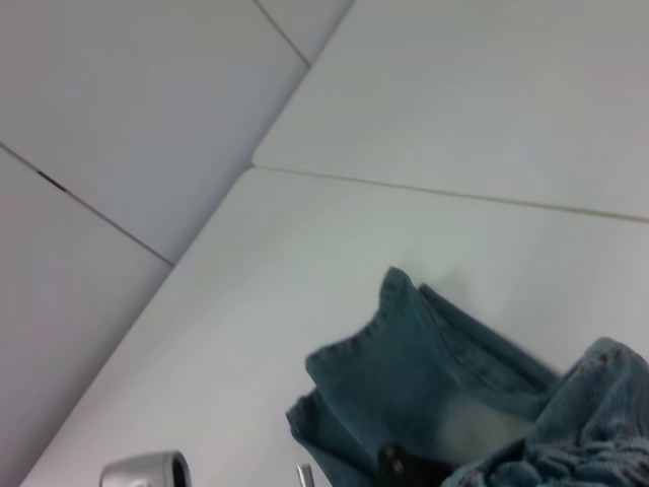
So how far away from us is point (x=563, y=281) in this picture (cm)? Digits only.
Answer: 49.2
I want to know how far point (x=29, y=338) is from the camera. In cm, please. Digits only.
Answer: 81.0
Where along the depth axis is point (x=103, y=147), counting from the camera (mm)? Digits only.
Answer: 815
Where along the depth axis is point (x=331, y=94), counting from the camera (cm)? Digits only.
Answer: 91.2
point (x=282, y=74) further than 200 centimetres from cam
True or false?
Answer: false
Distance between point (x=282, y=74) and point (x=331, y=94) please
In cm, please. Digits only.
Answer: 10.9
